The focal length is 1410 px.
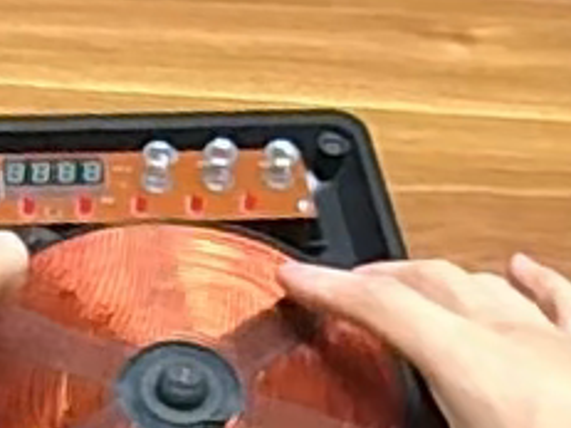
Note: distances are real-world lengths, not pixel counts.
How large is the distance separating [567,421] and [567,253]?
251mm

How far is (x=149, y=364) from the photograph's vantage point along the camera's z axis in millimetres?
473

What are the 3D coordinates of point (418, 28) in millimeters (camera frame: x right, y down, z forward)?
(71, -99, 761)

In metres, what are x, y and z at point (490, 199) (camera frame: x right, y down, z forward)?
(0.096, -0.007, 0.671)

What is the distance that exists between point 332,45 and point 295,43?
0.020 meters

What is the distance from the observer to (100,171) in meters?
0.558

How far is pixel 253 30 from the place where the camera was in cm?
73.7

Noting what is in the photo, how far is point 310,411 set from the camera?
47.4cm

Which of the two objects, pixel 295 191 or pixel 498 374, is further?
pixel 295 191

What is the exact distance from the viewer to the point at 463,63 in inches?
29.39

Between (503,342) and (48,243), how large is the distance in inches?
6.77

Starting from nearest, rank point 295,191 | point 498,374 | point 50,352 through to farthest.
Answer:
point 498,374, point 50,352, point 295,191

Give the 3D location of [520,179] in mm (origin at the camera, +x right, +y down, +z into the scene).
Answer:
(112, -17, 686)

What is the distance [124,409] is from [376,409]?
0.085 metres

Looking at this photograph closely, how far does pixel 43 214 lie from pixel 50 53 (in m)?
0.173

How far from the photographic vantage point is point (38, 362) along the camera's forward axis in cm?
46.8

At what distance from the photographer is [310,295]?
0.472 meters

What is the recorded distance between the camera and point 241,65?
2.341 ft

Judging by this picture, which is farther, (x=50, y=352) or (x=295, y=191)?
(x=295, y=191)

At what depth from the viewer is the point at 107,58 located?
0.700m

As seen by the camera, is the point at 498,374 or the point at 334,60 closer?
the point at 498,374

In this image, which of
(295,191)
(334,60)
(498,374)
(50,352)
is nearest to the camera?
(498,374)

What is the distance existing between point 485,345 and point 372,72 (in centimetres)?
31.6
